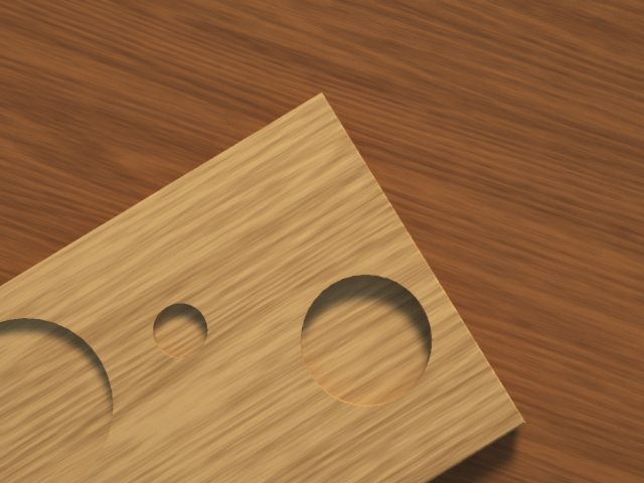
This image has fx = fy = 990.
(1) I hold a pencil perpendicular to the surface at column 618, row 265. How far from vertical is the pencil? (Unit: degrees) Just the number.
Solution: 0
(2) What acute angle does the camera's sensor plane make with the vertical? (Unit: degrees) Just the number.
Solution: 85
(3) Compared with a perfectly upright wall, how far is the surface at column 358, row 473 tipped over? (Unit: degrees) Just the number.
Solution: 90
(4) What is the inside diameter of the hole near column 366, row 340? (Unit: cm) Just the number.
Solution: 3
